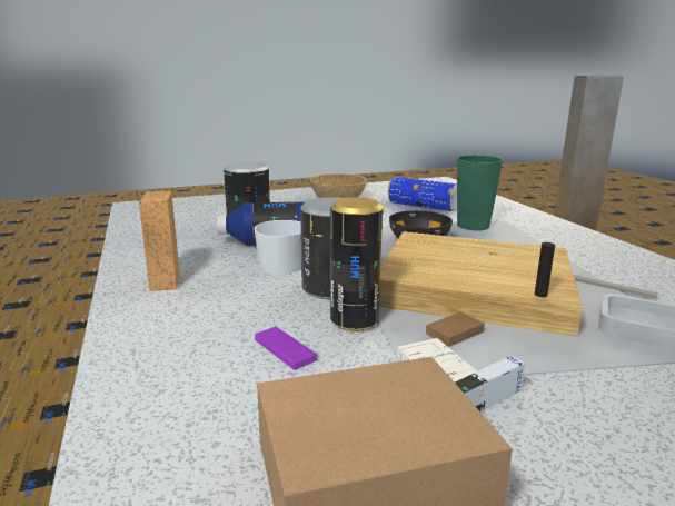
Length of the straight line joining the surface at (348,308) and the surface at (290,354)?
8.1 centimetres
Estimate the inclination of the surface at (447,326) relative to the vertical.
90 degrees
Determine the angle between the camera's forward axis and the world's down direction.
70 degrees
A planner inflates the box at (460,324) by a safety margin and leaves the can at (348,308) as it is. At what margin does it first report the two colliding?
5.1 centimetres
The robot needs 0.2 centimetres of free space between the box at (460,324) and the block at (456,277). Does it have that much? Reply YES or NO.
YES
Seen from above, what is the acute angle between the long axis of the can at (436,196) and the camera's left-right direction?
30 degrees
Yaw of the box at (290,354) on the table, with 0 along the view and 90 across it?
40 degrees
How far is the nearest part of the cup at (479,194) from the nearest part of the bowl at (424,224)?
6.1 centimetres
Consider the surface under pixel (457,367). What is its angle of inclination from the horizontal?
0 degrees
